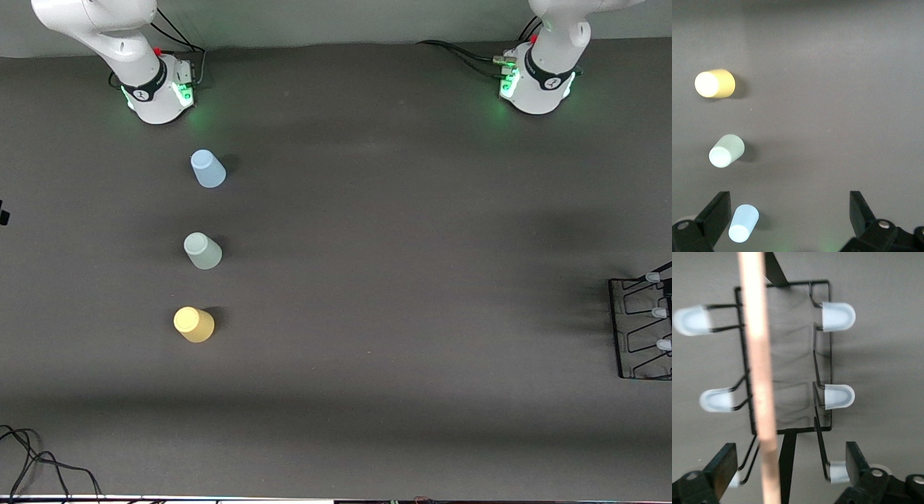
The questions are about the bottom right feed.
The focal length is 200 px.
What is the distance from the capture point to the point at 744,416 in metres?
0.342

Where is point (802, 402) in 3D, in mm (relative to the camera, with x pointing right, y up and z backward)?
(7, -41, -331)

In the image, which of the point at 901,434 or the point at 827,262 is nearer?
the point at 827,262

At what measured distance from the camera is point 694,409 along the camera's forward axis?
1.123 ft

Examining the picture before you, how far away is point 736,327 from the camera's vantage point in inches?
11.99

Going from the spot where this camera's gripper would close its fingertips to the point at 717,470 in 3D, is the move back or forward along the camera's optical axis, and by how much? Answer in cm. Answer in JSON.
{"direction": "back", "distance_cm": 4.3}

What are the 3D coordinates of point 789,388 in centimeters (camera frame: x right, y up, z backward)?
(-1.4, -1.6, -32.6)

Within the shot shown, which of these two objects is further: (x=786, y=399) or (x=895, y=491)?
(x=786, y=399)

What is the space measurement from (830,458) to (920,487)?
0.279 meters

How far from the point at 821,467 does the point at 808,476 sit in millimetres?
31

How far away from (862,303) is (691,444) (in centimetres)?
36.4

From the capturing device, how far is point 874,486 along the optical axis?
94mm

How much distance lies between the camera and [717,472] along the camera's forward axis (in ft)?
0.396

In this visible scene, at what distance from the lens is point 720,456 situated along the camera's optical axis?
0.431ft

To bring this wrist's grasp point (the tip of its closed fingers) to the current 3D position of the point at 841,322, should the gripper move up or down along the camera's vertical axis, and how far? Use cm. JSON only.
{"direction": "up", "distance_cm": 10.6}

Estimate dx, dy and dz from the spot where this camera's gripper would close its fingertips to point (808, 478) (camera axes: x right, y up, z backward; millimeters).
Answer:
(23, -118, -203)

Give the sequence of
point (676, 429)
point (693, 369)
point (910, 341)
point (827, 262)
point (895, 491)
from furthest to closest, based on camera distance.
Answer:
point (676, 429)
point (693, 369)
point (910, 341)
point (827, 262)
point (895, 491)

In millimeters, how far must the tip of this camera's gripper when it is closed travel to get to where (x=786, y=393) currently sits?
170

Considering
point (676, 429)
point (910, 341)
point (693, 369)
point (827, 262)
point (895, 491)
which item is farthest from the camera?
point (676, 429)

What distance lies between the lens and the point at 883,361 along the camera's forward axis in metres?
0.309

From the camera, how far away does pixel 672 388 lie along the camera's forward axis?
335 millimetres

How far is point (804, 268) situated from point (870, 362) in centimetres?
16.6

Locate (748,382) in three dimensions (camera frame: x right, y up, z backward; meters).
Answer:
(-0.078, -0.007, -0.326)

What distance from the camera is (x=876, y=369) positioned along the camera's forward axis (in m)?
0.312

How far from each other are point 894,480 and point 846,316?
11.1cm

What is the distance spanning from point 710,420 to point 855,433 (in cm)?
24.6

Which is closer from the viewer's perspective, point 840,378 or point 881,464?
point 840,378
